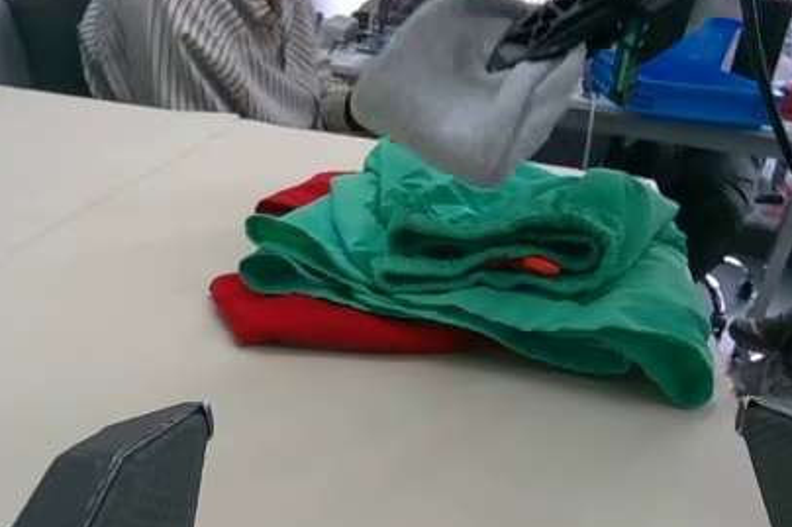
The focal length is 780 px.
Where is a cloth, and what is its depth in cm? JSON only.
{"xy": [483, 112], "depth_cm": 38.8}
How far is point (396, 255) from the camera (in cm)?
40.5
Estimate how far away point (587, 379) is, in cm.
37.2
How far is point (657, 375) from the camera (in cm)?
35.6
